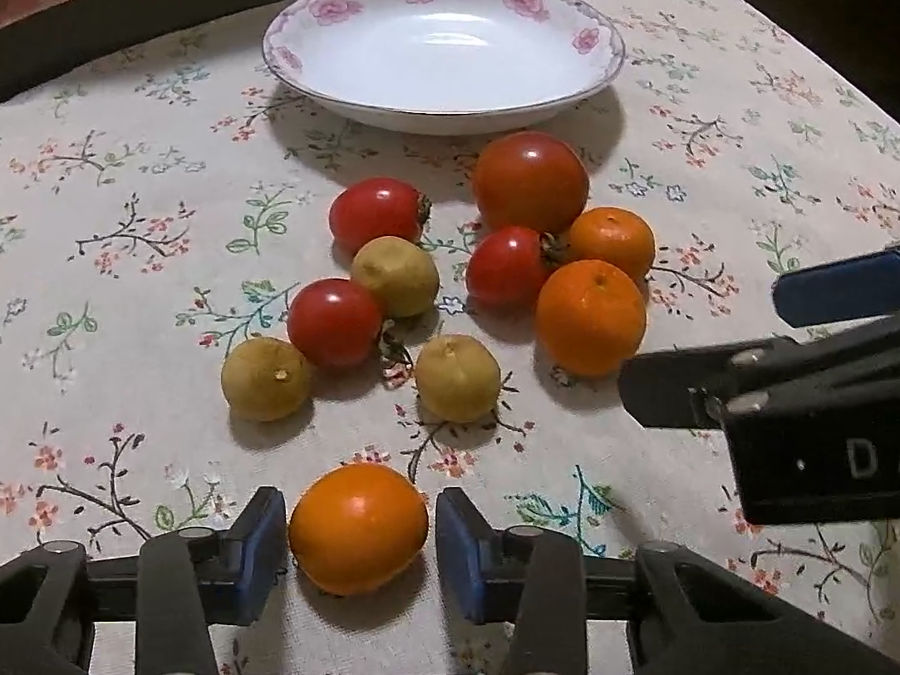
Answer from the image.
Swiping on a touchscreen showing this image from the large tomato at (531, 183) straight over to the small orange mandarin at (359, 524), would the swipe go left or right?

left

Suppose the robot is aiming for the small orange mandarin at (359, 524) but is positioned above the large tomato at (531, 183) by mistake. To fix this, should it move left or right?

left

Dragging both straight at the camera, does the large tomato at (531, 183) reach it before the small orange mandarin at (359, 524)?

no

